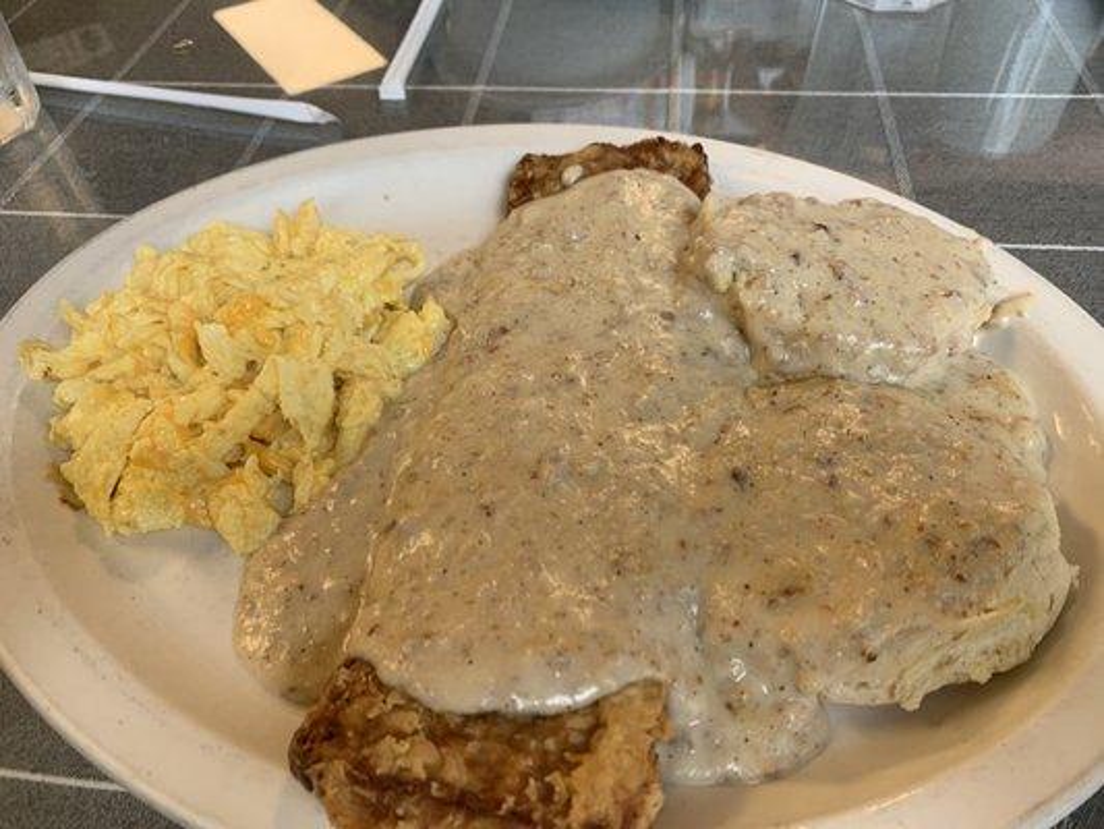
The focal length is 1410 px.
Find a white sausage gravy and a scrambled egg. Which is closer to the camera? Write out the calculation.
White sausage gravy: pixel (659, 508), depth ≈ 34.4 cm
Scrambled egg: pixel (235, 374), depth ≈ 38.4 cm
Comparison: 34.4 < 38.4
Closer to the camera: white sausage gravy
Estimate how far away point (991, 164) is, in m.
0.54
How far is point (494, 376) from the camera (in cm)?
37.5
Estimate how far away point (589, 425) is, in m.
0.36
